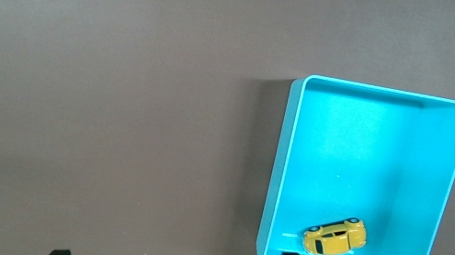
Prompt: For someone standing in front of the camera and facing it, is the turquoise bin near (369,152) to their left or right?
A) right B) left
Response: B

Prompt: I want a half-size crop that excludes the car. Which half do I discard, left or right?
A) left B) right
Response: B

